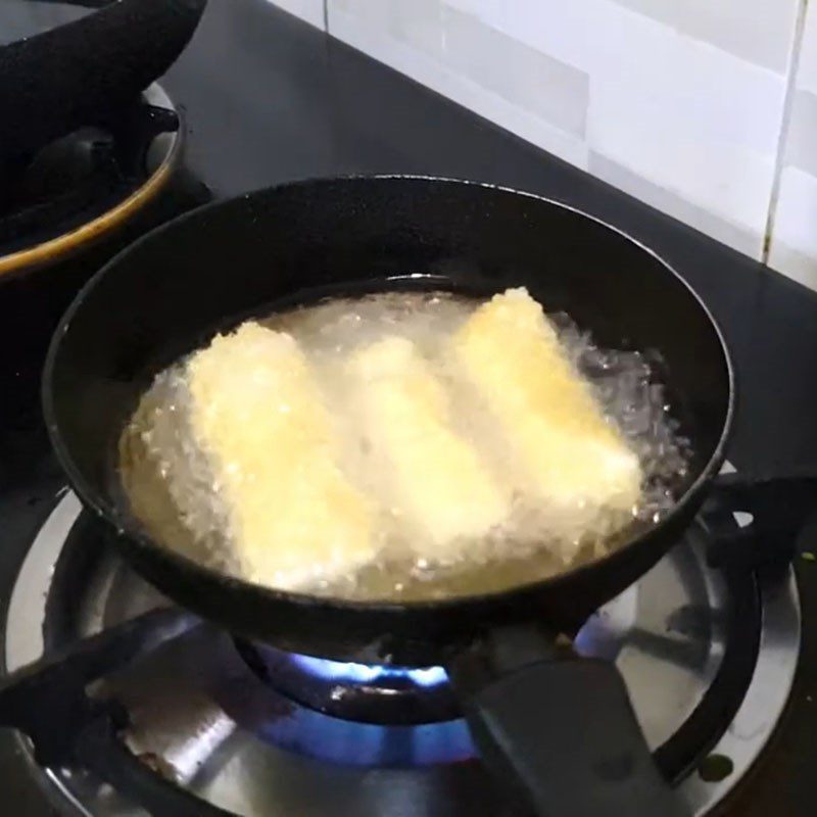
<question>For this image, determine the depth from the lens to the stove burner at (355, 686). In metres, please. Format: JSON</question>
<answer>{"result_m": 0.553}</answer>
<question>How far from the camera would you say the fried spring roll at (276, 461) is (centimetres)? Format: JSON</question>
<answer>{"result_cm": 57.1}</answer>
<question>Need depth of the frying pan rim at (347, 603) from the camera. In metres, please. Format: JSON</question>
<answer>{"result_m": 0.464}</answer>
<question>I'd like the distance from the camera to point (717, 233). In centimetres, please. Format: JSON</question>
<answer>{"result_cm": 72.0}</answer>
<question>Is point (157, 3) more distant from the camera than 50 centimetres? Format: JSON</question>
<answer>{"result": true}</answer>
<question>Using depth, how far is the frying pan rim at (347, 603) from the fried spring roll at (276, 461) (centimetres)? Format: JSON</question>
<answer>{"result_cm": 11.6}</answer>
